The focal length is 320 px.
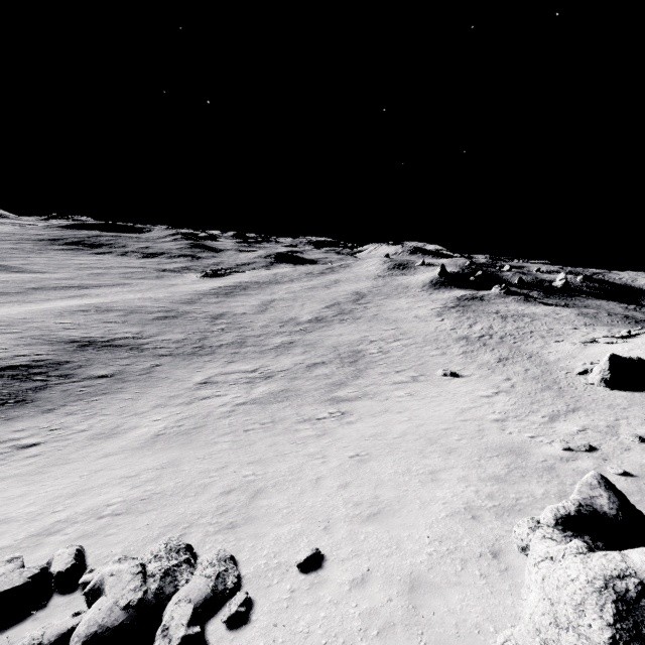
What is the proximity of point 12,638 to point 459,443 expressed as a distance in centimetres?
1467

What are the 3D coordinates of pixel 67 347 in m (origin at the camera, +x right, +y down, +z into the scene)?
(-24.93, 2.41, 31.47)

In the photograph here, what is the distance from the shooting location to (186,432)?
58.4 ft

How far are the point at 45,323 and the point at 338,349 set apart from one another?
35.1 meters

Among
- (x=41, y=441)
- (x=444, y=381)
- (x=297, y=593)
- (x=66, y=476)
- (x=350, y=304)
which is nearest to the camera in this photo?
(x=297, y=593)

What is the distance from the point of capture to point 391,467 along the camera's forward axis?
12.5 meters

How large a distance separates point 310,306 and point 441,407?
1636 inches

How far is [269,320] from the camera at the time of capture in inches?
1964

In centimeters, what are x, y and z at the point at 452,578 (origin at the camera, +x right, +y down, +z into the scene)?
(281, 557, 700)

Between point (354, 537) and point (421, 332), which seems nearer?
point (354, 537)

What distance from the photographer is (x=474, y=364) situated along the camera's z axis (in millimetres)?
29234

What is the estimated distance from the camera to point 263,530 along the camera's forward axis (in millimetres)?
9273

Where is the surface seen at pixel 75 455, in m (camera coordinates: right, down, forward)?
(-12.09, 6.48, 15.76)

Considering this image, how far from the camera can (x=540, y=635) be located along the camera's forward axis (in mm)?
4902

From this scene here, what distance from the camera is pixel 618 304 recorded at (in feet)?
253

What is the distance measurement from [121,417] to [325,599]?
60.6ft

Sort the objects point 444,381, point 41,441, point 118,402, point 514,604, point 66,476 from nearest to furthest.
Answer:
point 514,604 → point 66,476 → point 41,441 → point 118,402 → point 444,381

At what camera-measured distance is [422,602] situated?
6.50m

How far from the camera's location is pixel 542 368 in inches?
1047

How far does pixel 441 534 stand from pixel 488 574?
151cm

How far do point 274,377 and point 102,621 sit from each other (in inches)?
883

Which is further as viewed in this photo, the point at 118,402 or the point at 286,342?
the point at 286,342

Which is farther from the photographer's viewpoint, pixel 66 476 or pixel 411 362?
pixel 411 362
